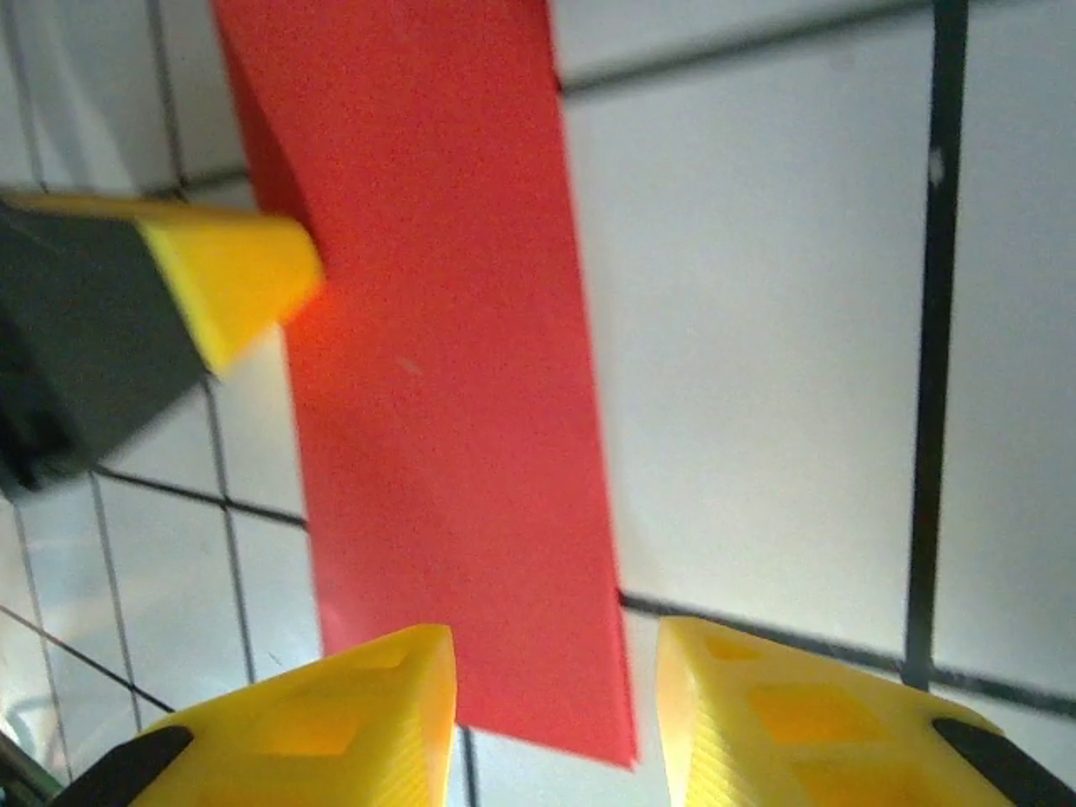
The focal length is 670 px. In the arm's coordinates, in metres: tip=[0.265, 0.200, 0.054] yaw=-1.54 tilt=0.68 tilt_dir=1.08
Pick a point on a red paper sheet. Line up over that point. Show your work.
Red paper sheet: at (400, 121)
Going straight down, the gripper lands at: (678, 559)
Error right in the picture ≈ -0.063 m
Error up in the picture ≈ 0.090 m
Picture right, in the arm's axes = (cos(yaw), sin(yaw)) = (cos(-1.54), sin(-1.54)) = (0.031, -1.000)
Picture up, in the arm's axes = (-sin(yaw), cos(yaw)) = (1.000, 0.031)
Move = error right × picture right + error up × picture up = -0.063 × (0.031, -1.000) + 0.090 × (1.000, 0.031) = (0.088, 0.066) m
Target = tip + move = (0.265, 0.200) + (0.088, 0.066) = (0.353, 0.266) m
Distance to move = √(0.088² + 0.066²) = 0.110 m
Lined up to begin with (within 0.02 m)? 0.110 ≥ 0.02, so no
